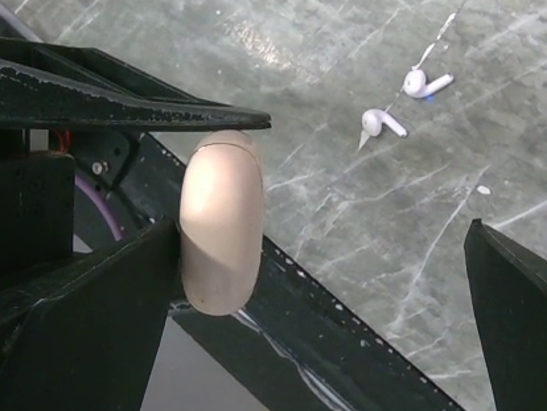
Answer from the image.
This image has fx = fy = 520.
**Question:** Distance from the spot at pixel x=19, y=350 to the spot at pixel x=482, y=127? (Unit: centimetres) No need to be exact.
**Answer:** 30 centimetres.

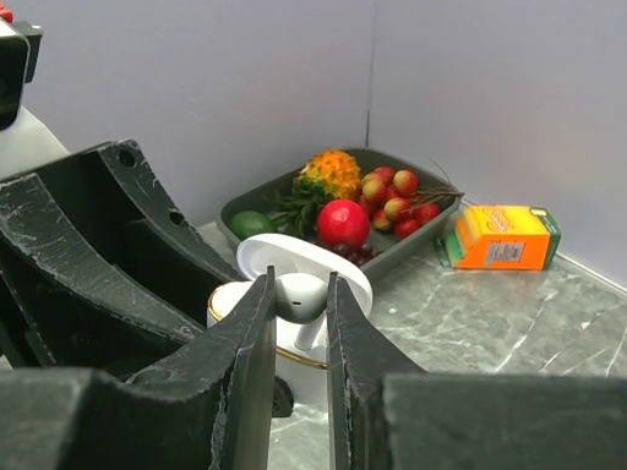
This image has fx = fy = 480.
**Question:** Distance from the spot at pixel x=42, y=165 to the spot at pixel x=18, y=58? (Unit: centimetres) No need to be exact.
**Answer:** 4 centimetres.

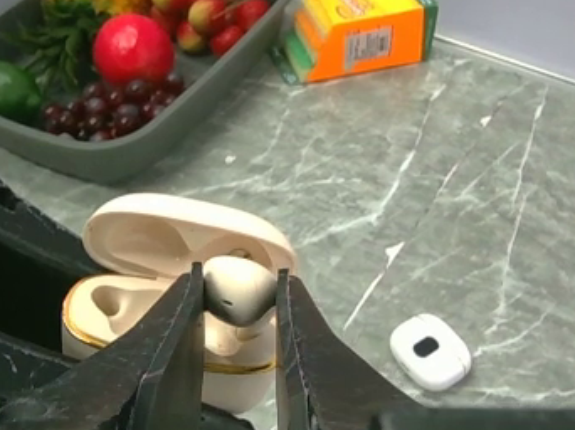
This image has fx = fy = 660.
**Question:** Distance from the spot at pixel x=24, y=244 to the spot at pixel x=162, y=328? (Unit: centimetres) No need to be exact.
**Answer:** 7 centimetres.

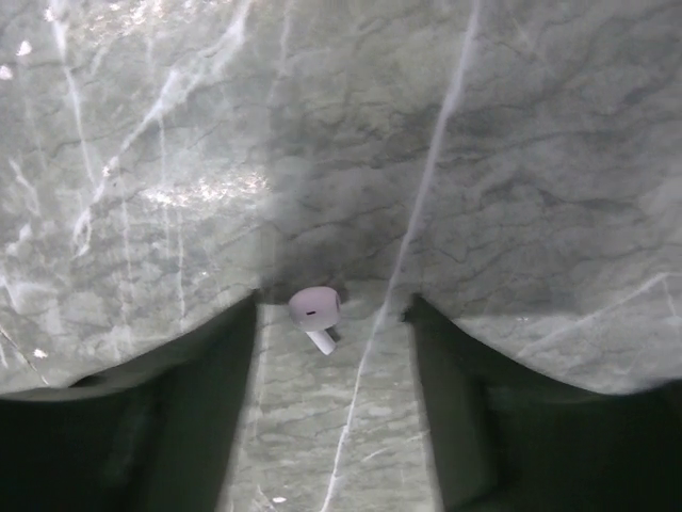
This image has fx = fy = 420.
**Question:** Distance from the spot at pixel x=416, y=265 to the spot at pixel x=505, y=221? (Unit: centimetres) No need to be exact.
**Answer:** 3 centimetres.

